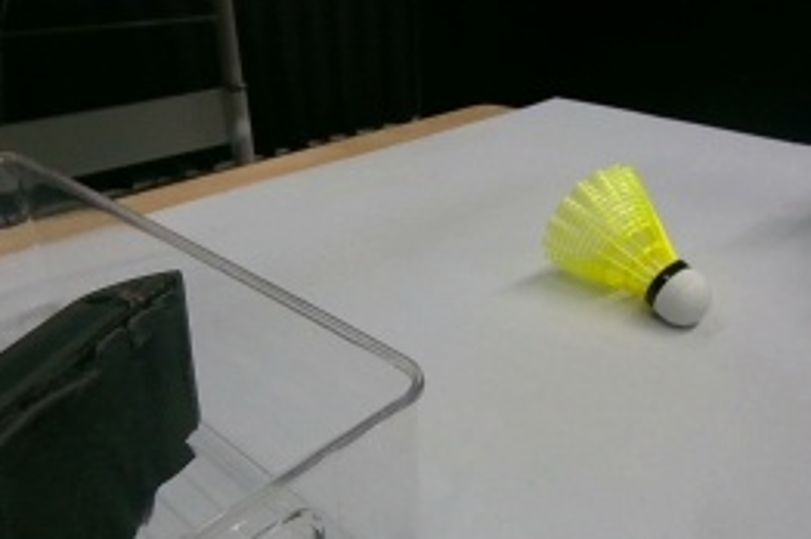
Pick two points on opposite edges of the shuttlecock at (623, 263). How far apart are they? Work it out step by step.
True size ~ 7.2 cm
Endpoints: (577, 190), (657, 315)
Size in pixels = sqrt((657 - 577)**2 + (315 - 190)**2) = 148 px
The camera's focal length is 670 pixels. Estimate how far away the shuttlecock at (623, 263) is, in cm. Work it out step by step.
Distance = focal length * true size / size in pixels = 670 * 7.2 / 148 = 32.6 cm
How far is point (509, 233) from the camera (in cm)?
41.7
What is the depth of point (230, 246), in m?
0.39
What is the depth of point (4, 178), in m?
0.29
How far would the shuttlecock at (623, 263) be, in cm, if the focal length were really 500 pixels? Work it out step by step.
Distance = focal length * true size / size in pixels = 500 * 7.2 / 148 = 24.3 cm
